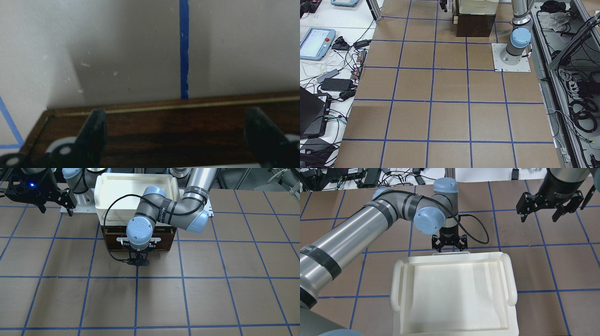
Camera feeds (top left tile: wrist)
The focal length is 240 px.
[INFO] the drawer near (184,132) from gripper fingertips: 11 cm
